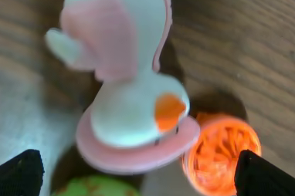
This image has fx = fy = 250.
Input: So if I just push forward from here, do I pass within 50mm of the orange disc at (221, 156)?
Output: no
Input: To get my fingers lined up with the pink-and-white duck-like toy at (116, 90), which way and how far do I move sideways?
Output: 8mm to the left, more or less.
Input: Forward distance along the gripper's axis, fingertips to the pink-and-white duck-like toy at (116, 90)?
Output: That'd be 34mm.
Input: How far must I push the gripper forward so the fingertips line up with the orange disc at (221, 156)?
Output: It's 44mm.
